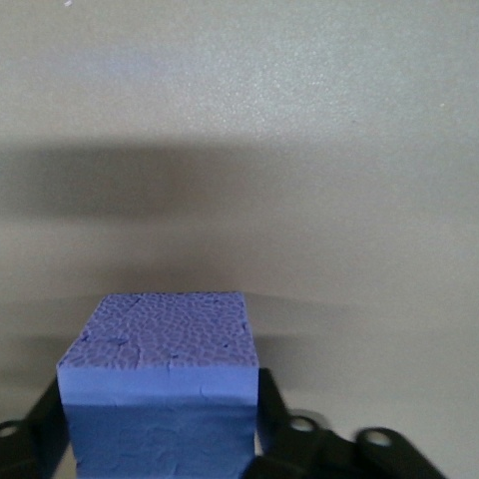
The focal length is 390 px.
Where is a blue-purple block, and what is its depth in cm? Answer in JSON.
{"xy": [159, 373], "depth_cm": 11.3}
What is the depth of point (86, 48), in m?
0.142
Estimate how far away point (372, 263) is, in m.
0.159
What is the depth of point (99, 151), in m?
0.152
